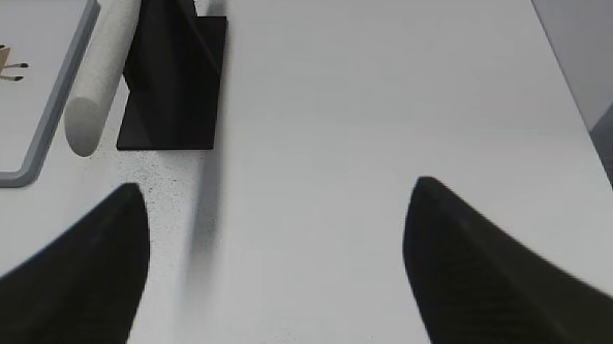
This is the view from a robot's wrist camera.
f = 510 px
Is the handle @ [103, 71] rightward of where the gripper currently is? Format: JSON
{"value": false}
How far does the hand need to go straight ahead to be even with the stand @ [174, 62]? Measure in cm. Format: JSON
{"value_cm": 28.4}
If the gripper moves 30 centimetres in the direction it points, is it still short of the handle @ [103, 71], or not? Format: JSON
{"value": false}
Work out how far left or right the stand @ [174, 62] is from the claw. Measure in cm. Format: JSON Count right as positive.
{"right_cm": -7.8}
